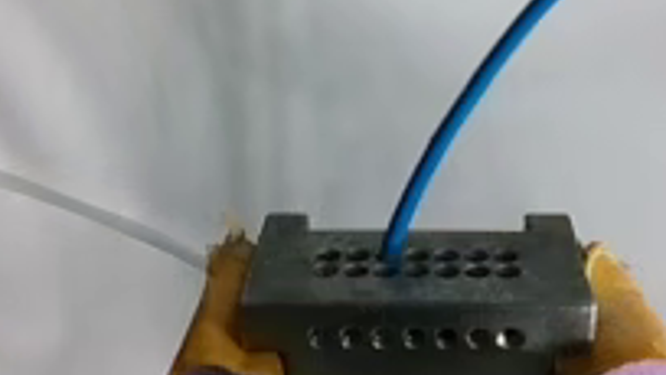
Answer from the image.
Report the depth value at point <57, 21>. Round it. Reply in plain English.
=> The depth of point <57, 21> is 44 centimeters.
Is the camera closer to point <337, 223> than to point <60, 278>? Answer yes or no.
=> yes
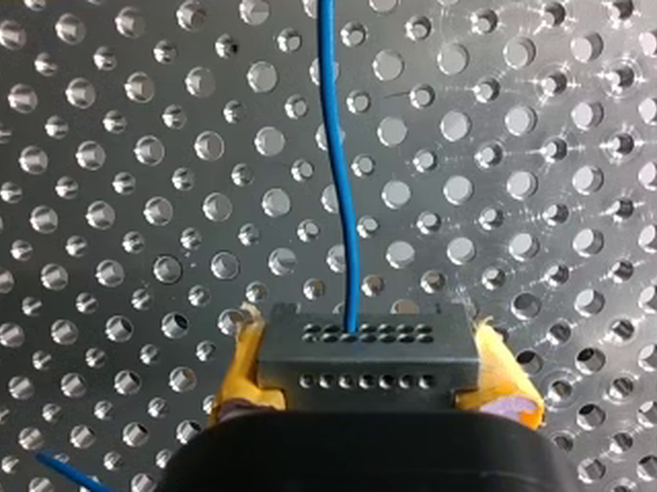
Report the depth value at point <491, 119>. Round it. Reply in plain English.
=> The depth of point <491, 119> is 19 centimeters.
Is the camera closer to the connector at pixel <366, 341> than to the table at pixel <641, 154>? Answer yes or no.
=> yes
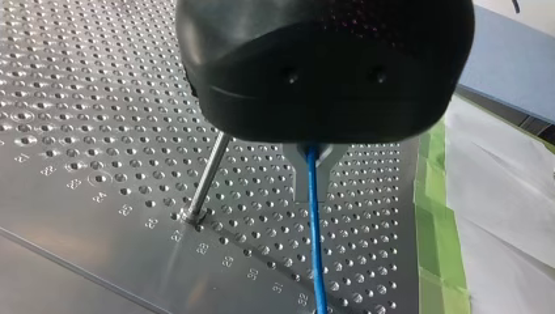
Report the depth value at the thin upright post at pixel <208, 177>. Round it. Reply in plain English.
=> The depth of the thin upright post at pixel <208, 177> is 27 centimeters.
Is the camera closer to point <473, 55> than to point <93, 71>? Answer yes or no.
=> no
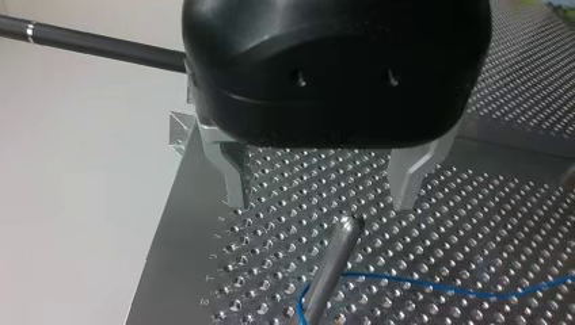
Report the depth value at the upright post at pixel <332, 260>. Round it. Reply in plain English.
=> The depth of the upright post at pixel <332, 260> is 19 centimeters.
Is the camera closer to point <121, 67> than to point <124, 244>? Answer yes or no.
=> no
